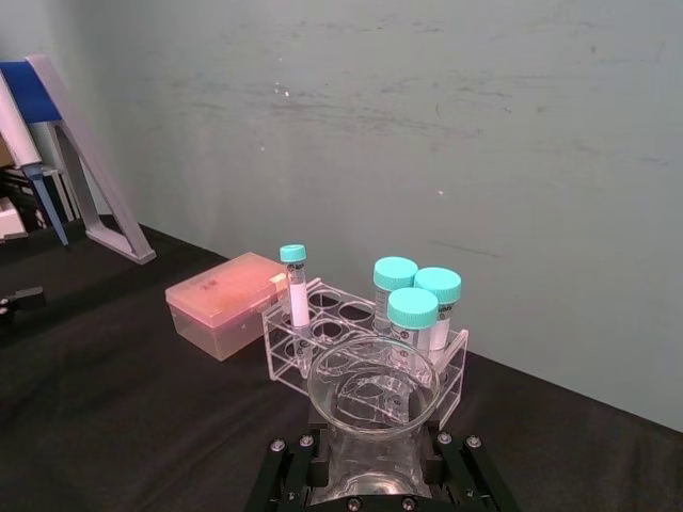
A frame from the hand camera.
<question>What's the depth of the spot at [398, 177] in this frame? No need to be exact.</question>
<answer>~72cm.</answer>
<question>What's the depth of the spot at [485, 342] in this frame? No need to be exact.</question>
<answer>~75cm.</answer>
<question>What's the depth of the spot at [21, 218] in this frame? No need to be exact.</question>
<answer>~172cm.</answer>
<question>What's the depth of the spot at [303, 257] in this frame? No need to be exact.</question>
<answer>~35cm.</answer>
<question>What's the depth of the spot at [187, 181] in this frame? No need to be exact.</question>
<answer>~111cm.</answer>
